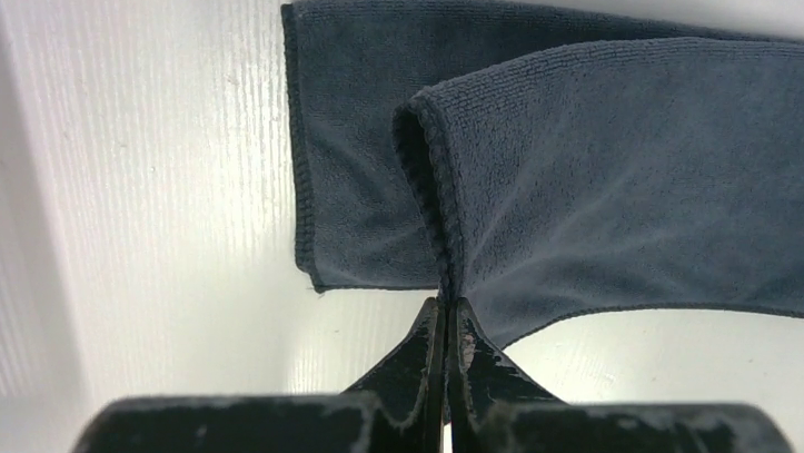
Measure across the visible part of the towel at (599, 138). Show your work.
Real size ≈ 15.4 cm
Edge pixels: (595, 311), (603, 15)
Apparent size = sqrt((603 - 595)^2 + (311 - 15)^2) = 296 px
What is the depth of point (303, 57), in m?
0.20
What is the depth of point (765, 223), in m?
0.27
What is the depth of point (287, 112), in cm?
21.6
